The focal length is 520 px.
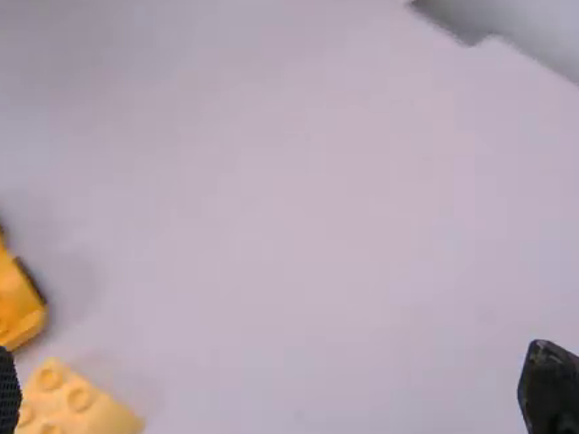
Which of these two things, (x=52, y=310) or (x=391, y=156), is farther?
(x=391, y=156)

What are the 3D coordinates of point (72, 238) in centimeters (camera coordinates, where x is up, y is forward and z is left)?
(-1.2, 27.2, 11.5)

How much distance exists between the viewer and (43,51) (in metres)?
0.343

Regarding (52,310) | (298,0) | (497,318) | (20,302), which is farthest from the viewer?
(298,0)

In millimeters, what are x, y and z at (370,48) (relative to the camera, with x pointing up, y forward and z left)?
(125, 384, -60)

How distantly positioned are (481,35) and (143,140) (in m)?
0.277

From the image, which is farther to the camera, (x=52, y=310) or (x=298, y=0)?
(x=298, y=0)

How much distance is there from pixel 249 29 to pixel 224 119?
9.2cm

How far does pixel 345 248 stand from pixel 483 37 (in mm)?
232

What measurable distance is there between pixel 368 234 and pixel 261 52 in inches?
6.26

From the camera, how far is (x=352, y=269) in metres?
0.284

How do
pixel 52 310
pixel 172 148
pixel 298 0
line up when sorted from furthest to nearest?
1. pixel 298 0
2. pixel 172 148
3. pixel 52 310

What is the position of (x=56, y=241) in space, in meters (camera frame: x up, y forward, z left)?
(-0.013, 0.271, 0.123)

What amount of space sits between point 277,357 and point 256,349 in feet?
0.035

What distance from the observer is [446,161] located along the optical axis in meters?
0.333

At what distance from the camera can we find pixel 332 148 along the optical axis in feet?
1.073

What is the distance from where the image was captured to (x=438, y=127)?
1.143 feet

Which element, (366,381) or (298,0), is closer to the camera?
(366,381)

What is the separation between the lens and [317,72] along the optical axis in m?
0.363

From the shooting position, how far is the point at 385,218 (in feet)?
0.997

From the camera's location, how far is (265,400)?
9.55 inches

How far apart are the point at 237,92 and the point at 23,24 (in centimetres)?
16.5

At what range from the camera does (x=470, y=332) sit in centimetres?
27.3
